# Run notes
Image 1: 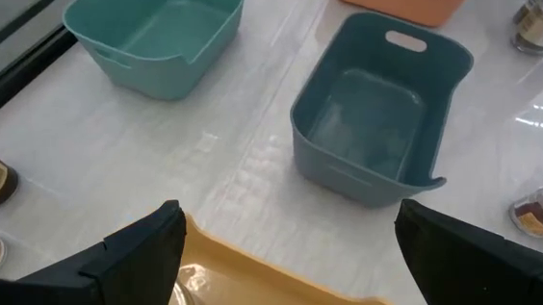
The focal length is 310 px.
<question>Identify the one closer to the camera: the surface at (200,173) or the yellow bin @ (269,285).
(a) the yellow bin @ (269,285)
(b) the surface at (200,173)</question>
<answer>a</answer>
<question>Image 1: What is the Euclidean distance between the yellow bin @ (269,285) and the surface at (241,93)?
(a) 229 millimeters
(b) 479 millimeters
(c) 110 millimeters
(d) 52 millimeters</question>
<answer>a</answer>
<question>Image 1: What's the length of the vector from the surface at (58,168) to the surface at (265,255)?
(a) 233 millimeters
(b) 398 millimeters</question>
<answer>a</answer>
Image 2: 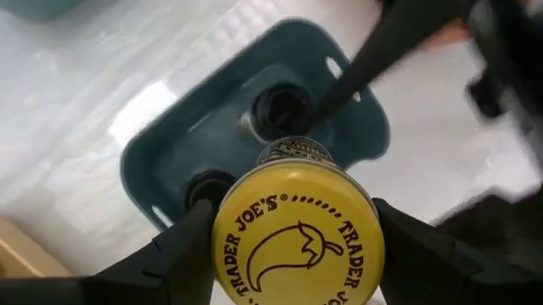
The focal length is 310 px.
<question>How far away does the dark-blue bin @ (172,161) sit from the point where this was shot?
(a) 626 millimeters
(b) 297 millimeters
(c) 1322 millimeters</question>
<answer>b</answer>
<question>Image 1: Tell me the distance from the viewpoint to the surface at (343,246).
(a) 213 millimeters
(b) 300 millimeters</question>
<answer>b</answer>
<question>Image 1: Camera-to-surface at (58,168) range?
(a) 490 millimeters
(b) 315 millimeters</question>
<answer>b</answer>
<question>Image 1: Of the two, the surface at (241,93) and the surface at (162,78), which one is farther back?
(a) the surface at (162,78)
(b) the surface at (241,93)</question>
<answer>b</answer>
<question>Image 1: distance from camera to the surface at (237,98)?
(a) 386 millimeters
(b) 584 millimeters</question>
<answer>a</answer>
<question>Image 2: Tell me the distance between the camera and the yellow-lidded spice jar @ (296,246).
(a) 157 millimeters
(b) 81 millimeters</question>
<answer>b</answer>
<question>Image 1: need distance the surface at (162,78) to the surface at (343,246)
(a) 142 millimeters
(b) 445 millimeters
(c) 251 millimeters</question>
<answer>c</answer>
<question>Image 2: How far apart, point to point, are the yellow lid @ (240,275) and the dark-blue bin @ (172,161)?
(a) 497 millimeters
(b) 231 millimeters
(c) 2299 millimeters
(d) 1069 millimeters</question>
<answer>b</answer>
